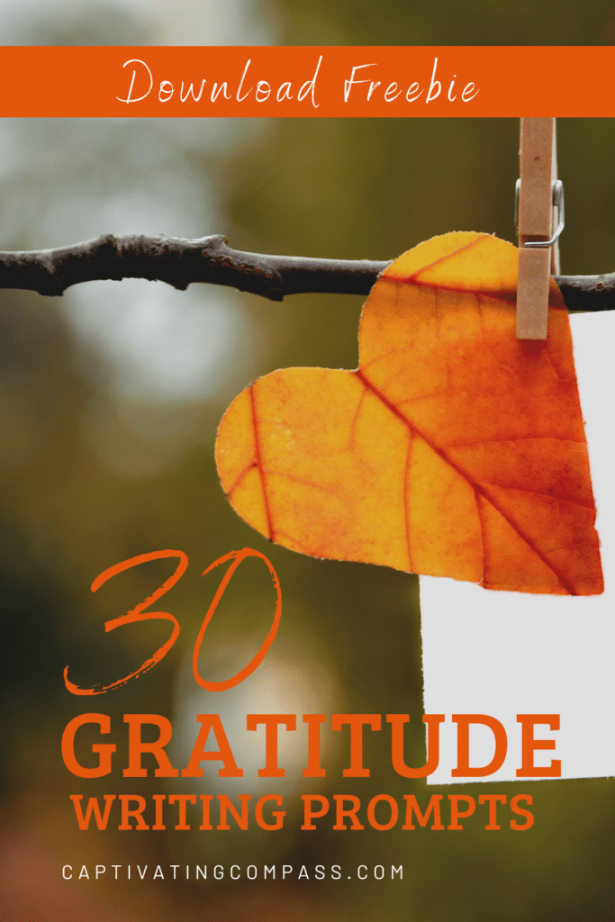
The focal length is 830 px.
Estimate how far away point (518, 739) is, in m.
0.257
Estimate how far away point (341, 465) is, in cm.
25.7
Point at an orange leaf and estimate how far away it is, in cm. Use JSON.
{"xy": [429, 435], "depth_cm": 25.7}
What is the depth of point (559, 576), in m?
0.255
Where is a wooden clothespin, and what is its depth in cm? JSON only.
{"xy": [537, 225], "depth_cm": 23.6}
